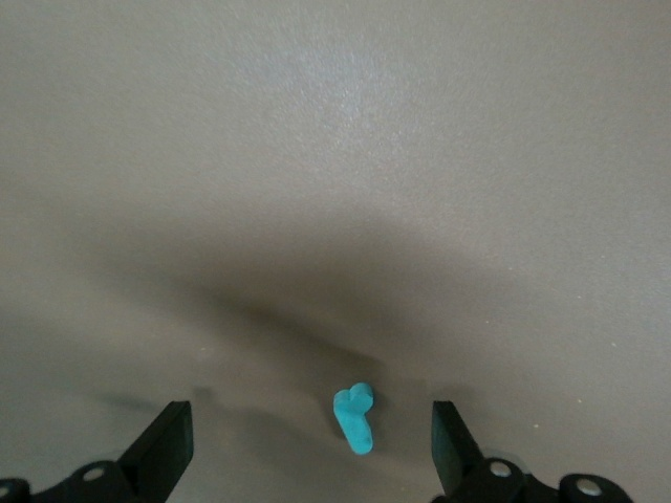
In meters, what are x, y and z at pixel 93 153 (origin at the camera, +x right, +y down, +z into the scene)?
(-0.089, -0.037, 0.147)

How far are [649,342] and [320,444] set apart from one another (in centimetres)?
14.1

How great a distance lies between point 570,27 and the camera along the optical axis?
14.2cm

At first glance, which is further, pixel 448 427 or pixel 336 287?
pixel 336 287

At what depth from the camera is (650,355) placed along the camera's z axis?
164mm

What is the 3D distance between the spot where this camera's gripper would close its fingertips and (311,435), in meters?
0.012

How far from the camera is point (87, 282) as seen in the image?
0.155m

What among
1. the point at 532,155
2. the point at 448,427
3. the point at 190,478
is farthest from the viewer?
the point at 190,478

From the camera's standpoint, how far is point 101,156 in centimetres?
14.7

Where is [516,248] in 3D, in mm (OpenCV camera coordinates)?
(68, -3, 155)

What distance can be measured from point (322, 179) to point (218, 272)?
5.3 centimetres

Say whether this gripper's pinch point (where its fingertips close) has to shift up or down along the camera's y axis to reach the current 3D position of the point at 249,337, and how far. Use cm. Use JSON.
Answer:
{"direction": "up", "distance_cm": 3.0}

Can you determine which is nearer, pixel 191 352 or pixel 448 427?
pixel 448 427

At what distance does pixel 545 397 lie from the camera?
0.546 feet

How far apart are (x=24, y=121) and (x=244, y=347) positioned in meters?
0.114

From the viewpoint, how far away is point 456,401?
166 mm

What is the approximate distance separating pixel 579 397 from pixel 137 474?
0.165 metres

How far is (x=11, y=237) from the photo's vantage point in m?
0.151

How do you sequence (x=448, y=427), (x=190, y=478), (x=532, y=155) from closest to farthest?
(x=448, y=427) < (x=532, y=155) < (x=190, y=478)

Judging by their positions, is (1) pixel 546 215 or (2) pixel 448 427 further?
(1) pixel 546 215

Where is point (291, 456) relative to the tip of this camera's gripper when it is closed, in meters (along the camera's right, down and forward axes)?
(-0.009, 0.022, 0.005)

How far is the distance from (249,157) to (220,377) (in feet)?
0.286

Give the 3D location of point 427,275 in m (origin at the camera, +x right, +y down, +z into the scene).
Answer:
(0.034, 0.007, 0.156)

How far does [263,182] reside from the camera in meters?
0.149

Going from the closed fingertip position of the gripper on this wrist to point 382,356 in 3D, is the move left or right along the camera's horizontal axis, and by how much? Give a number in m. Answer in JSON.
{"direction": "right", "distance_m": 0.028}

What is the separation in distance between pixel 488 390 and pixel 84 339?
0.534 ft

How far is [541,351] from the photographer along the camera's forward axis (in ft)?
0.534
